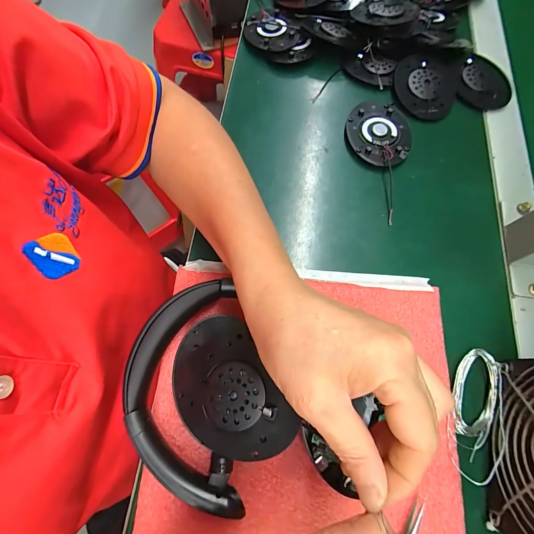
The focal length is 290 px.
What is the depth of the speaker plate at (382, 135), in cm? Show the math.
Edge pixels: (344, 135), (411, 135)
True size ≈ 7.3 cm
Size in pixels = 411 - 344 = 67 px
Depth = focal length × true size / size in pixels = 290 × 7.3 / 67 = 31.6 cm
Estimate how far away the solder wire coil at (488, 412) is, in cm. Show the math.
Edge pixels: (477, 348), (480, 487)
True size ≈ 10.7 cm
Size in pixels = √((480 - 477)² + (487 - 348)²) = 139 px
Depth = focal length × true size / size in pixels = 290 × 10.7 / 139 = 22.3 cm
